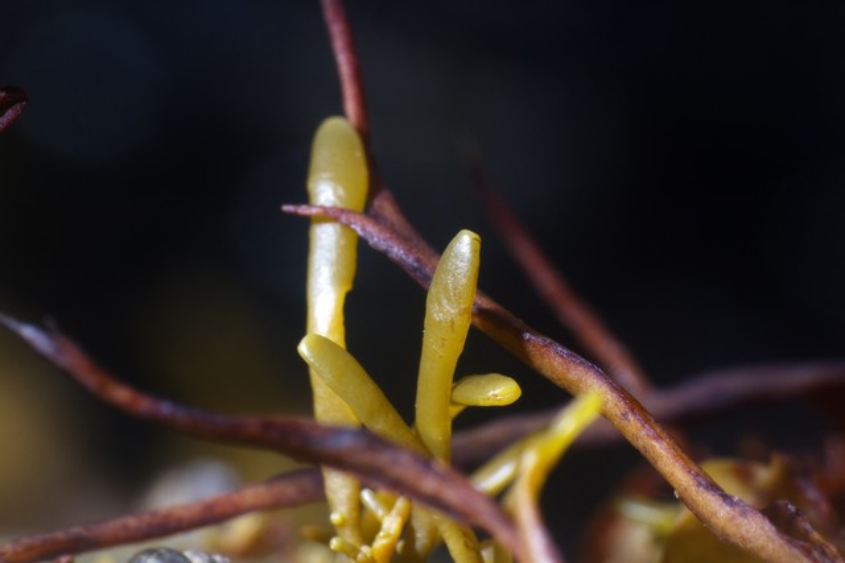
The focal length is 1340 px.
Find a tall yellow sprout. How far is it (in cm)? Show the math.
Position in the image: (333, 284)
Edges: (333, 118), (345, 537)
Span in pixels = sqrt((345 - 333)^2 + (537 - 118)^2) = 419 px
True span: about 1.9 cm
Depth = focal length * true span / span in pixels = 1340 * 1.9 / 419 = 6.1 cm
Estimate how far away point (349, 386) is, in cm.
5.6
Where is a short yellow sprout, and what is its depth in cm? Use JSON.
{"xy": [357, 390], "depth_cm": 5.6}
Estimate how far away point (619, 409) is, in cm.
5.7
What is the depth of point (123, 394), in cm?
5.0
